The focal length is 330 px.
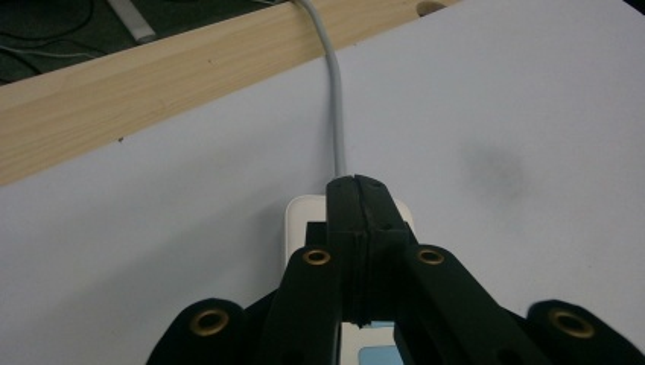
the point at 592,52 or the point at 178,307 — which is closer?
the point at 178,307

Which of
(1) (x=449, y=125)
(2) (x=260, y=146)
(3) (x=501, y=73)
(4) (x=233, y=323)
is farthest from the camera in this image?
(3) (x=501, y=73)

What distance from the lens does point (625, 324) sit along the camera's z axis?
208 mm

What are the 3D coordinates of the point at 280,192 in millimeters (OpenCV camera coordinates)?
(-26, 6, 206)

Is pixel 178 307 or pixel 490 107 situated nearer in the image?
pixel 178 307

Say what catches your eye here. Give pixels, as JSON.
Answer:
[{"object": "cable", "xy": [336, 114]}]

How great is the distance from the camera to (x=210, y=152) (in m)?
0.21

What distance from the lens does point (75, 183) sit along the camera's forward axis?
185 millimetres

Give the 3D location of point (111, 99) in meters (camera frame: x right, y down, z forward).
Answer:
(-0.153, -0.061, 0.238)

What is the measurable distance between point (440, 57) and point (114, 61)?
273 millimetres

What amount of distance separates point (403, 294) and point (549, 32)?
15.99 inches

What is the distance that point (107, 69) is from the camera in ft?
0.82

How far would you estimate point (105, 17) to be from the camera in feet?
3.67

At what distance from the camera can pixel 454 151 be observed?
0.25m

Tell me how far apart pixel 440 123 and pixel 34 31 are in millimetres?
1342

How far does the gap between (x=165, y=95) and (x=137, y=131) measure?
0.05 metres

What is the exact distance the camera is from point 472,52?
0.31 meters

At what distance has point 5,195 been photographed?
0.17 meters
